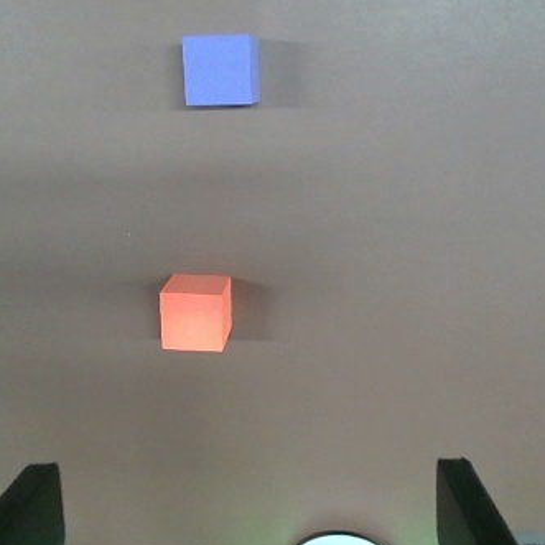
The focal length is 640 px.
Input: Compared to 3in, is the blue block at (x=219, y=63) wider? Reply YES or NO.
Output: NO
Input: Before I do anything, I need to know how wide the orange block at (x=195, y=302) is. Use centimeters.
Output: 7.0cm
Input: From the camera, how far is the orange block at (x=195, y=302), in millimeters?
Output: 624mm
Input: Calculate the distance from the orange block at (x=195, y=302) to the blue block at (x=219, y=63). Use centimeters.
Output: 22.8cm
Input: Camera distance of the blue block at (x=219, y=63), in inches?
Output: 21.9in
